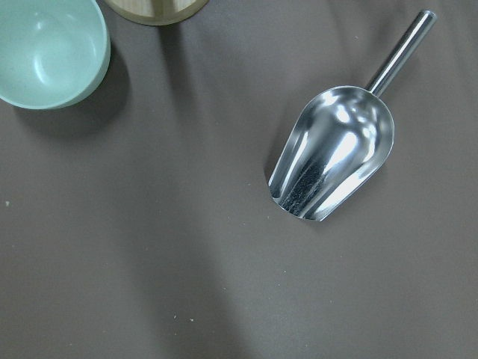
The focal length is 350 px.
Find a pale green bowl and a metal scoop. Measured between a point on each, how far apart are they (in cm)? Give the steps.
Pale green bowl: at (54, 40), depth ≈ 37.9 cm
Metal scoop: at (340, 138), depth ≈ 36.3 cm
Gap in the image plane ≈ 32.9 cm
Depth gap = 37.9 - 36.3 = 1.6 cm
Total distance = sqrt(gap in the image plane^2 + depth gap^2) = sqrt(32.9^2 + 1.6^2) = 32.9 cm
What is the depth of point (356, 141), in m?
0.36
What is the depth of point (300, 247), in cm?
38.8
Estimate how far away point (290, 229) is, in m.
0.39
